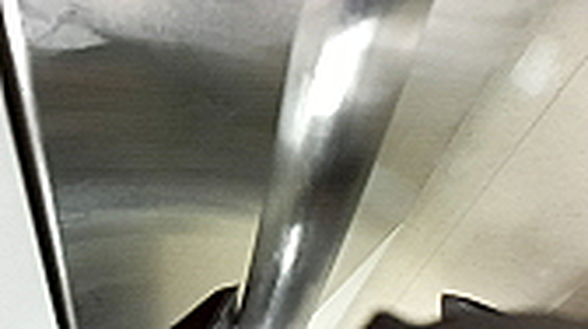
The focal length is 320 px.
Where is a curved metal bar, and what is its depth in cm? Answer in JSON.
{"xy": [358, 33], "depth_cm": 8.2}
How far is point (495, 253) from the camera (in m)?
0.753
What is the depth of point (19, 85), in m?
0.096
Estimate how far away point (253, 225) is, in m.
0.213
